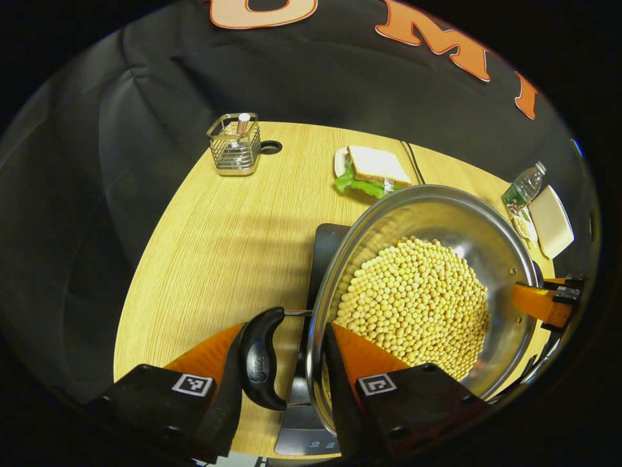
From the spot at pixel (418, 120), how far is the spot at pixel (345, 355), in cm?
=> 58.1 cm
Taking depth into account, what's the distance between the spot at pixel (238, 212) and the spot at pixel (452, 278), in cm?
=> 32.1 cm
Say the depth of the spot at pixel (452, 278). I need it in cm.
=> 18.5 cm
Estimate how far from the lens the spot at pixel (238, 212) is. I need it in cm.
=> 32.0 cm
